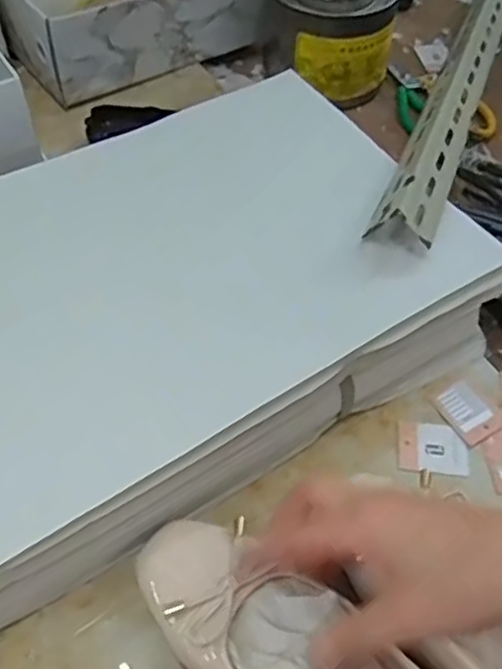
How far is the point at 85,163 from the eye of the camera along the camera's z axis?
1.720 feet

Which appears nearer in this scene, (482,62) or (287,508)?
(287,508)

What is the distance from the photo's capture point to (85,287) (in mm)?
535

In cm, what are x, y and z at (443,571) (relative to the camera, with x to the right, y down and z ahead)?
(8.5, 10.5, 30.5)

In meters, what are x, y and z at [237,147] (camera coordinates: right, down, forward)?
(-0.010, -0.141, 0.516)

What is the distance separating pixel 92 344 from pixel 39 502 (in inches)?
4.78

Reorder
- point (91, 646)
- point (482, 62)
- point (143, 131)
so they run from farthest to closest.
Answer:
point (482, 62), point (143, 131), point (91, 646)

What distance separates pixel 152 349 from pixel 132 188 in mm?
125

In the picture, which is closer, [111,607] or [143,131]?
[111,607]

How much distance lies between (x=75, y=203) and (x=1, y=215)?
0.180 ft

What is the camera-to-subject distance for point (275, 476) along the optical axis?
465mm

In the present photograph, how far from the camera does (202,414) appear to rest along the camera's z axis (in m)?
0.538

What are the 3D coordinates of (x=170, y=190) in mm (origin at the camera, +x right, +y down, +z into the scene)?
(-61, -110, 524)

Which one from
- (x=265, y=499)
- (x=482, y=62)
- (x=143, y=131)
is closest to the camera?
(x=265, y=499)

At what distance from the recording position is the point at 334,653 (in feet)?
1.101

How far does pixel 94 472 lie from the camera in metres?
0.520

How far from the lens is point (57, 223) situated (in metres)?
0.528

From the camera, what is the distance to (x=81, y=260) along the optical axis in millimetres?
533

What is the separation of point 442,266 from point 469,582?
0.232 m

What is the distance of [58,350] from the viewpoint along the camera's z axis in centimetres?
52.9

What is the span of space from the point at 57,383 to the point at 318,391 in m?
0.206

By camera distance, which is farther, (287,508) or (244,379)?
(244,379)

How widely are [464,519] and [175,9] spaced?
1.856ft
